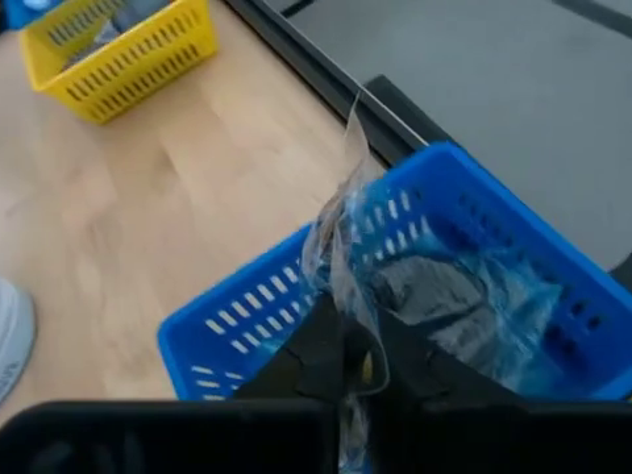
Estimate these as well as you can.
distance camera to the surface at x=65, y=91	32.0 cm
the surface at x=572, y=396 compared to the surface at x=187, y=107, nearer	The surface at x=572, y=396
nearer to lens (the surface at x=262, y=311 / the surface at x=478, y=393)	The surface at x=478, y=393
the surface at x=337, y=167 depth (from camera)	27.5 cm
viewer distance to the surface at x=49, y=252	30.7 cm
